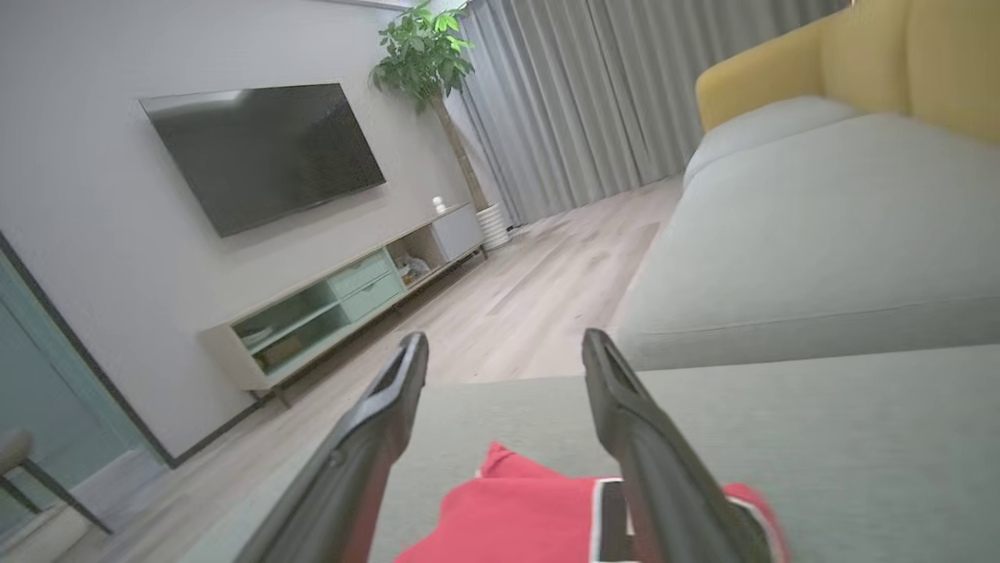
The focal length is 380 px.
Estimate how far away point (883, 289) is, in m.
0.37
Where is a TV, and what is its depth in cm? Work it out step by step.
Pixel: (269, 149)
Edges: (245, 89), (287, 213)
Size in the image = √((287 − 245)² + (213 − 89)²) = 131 px
Physical size ≈ 72.6 cm
Distance from the camera = focal length × physical size ÷ size in the image = 380 × 72.6 ÷ 131 = 210.6 cm
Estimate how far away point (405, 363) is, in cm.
9.5
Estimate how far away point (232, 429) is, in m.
1.92
